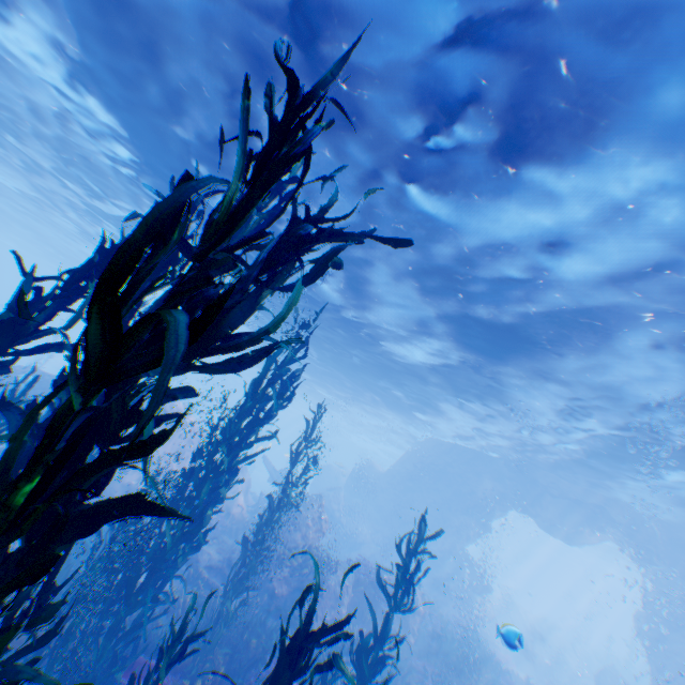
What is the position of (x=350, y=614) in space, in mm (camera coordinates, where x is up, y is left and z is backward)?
(-2815, -83, -3539)

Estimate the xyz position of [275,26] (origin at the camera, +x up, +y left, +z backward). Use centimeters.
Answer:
(613, 130, -664)

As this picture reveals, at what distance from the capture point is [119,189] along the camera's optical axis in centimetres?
1675

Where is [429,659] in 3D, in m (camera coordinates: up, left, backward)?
(-13.42, -3.69, -14.48)

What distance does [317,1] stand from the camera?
19.5ft

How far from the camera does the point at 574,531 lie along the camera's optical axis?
2566 cm

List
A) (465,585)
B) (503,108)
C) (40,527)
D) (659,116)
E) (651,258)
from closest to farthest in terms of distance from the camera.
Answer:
(40,527) < (659,116) < (503,108) < (651,258) < (465,585)

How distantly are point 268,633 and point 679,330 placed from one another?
1439 cm

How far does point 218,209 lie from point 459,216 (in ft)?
25.8

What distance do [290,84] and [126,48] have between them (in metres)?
11.0

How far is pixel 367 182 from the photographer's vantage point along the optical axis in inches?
353

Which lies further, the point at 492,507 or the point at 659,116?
the point at 492,507

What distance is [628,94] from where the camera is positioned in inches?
201

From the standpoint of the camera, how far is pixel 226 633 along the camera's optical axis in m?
9.65

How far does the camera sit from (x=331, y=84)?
178 cm

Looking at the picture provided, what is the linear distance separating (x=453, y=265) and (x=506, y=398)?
9489 mm

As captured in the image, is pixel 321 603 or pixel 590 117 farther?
pixel 321 603

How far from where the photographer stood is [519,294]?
996 centimetres

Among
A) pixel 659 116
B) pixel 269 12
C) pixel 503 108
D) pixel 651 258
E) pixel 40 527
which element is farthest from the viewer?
pixel 651 258

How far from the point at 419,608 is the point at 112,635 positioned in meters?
13.4

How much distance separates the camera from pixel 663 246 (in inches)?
269

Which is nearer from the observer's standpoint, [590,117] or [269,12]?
[590,117]

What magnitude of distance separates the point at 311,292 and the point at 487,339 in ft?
27.0
